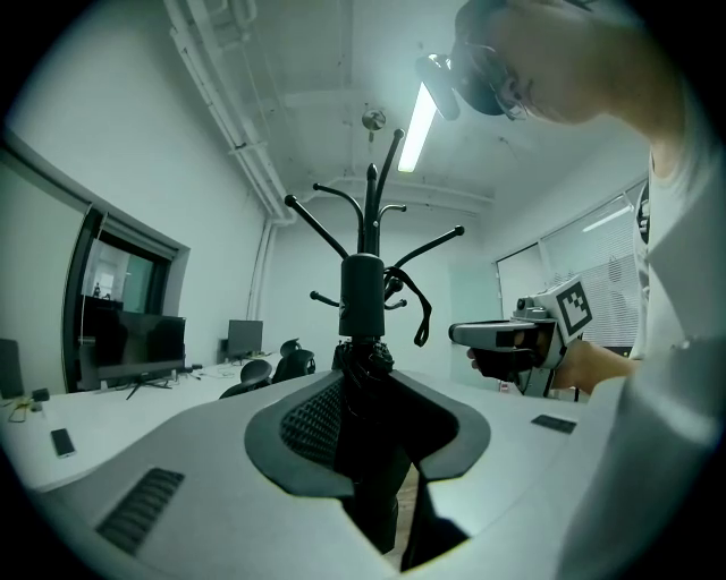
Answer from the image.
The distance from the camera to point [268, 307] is 241 centimeters.
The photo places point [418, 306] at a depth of 259 centimeters.
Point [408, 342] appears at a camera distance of 249 centimeters.
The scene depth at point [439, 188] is 252 centimeters.
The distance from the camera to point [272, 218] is 238 centimeters.
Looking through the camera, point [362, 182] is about 264 centimeters away.
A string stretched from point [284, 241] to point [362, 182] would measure 165 centimeters.
